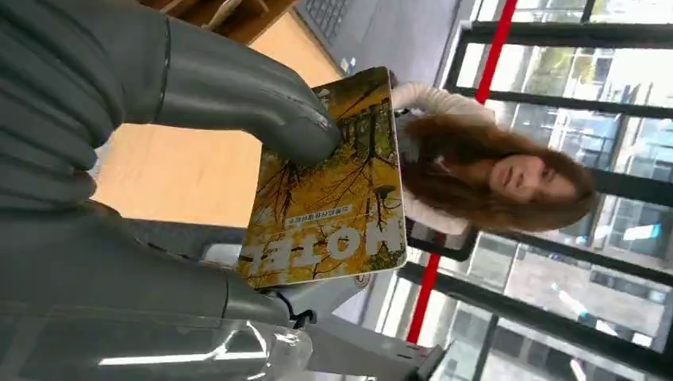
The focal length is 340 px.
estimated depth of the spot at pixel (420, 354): 1.18 metres
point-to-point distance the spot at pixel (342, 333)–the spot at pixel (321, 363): 0.12 metres
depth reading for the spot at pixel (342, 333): 1.25 metres
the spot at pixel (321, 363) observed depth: 1.22 metres
